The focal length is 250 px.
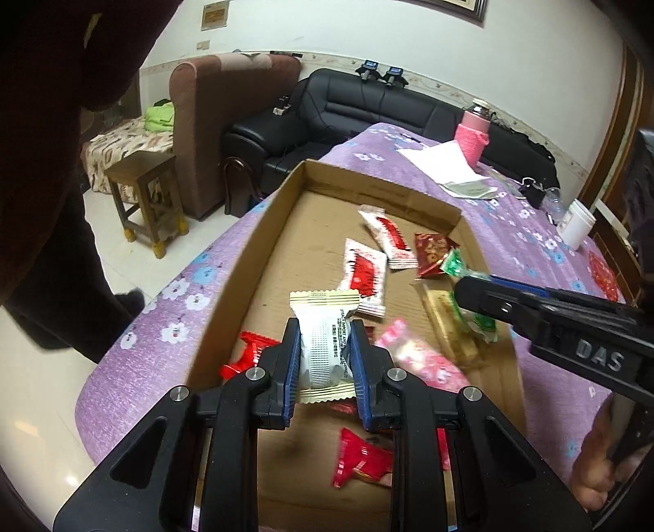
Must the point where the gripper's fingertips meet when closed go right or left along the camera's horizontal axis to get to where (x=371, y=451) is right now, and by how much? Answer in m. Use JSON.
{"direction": "right", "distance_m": 0.025}

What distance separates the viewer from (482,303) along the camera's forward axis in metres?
0.115

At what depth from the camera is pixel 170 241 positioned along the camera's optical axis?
1.226 m

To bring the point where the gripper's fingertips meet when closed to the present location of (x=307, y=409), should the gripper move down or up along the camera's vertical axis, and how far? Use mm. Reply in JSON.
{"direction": "down", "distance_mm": 48}

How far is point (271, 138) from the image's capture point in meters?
1.129

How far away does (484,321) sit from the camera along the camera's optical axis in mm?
161

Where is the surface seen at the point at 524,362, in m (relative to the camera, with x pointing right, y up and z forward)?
(0.204, -0.096, 0.182)

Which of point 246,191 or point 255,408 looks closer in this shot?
point 255,408

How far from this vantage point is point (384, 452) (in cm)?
10.4

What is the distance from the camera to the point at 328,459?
110mm

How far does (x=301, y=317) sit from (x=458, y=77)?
1.855 metres

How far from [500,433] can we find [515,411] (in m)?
0.124

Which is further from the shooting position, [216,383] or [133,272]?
[133,272]

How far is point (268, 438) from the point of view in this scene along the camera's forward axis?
114 millimetres

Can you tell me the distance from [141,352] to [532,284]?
17.64 inches

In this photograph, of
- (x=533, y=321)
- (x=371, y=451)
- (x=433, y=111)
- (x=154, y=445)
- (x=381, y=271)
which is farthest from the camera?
(x=433, y=111)

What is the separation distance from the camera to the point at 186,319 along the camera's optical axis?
0.512 ft

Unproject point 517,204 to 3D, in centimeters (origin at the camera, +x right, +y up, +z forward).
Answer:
(43.3, 14.1, 42.8)

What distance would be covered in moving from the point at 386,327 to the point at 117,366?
199 millimetres

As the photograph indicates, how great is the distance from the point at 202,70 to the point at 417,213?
1117mm

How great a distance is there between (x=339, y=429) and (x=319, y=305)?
0.076 m

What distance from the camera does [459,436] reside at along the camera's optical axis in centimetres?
5.6

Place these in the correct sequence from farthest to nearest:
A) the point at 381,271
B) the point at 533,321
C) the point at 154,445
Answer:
the point at 381,271 > the point at 533,321 > the point at 154,445

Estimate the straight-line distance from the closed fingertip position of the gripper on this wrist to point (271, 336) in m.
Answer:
0.046

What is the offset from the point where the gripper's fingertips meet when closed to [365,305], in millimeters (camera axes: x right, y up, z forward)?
(30, 7, 48)

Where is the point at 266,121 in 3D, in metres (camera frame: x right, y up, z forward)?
(-0.315, 0.804, 1.198)

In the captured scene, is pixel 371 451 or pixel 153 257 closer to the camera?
pixel 371 451
